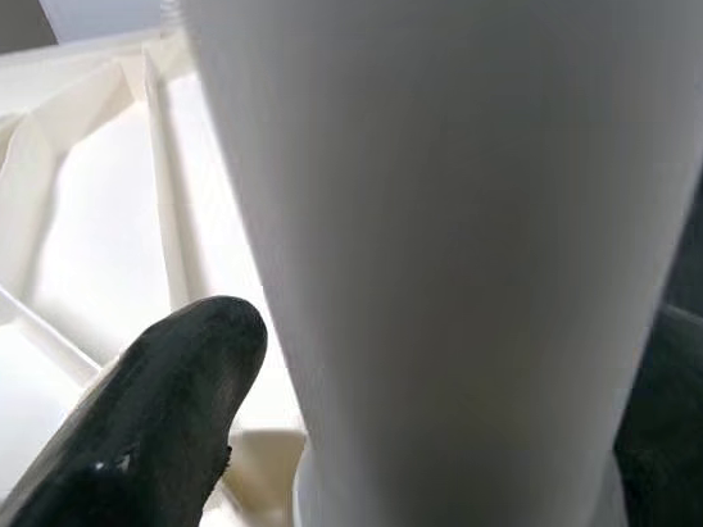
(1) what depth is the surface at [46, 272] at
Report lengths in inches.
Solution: ~8.3 in
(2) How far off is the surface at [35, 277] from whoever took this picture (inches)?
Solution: ~8.3 in
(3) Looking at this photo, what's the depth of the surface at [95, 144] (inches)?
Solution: ~12.6 in
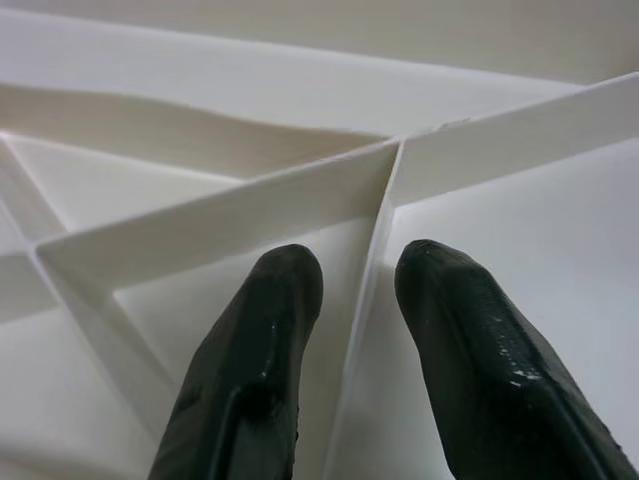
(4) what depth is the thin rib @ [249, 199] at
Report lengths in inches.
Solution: ~4.7 in
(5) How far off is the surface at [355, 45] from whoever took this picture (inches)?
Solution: ~5.9 in
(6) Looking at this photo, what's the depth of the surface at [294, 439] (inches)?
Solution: ~2.7 in
